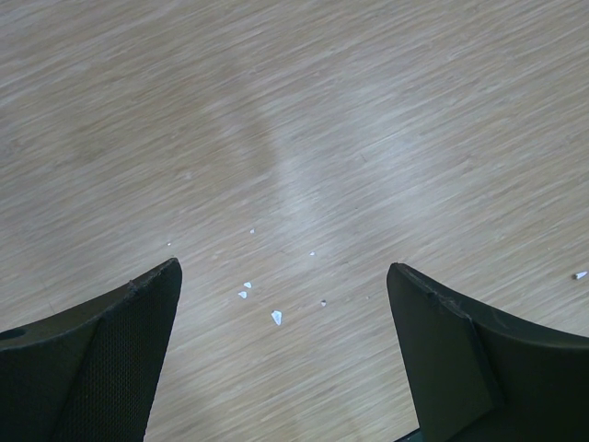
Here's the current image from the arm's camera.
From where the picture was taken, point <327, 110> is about 300mm away.
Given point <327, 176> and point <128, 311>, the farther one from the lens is point <327, 176>.
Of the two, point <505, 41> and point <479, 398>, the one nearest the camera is point <479, 398>.
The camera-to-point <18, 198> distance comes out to 276mm.
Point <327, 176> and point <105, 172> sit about 180mm from each other.
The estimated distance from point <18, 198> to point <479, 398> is 326mm.
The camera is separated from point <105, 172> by 282mm.
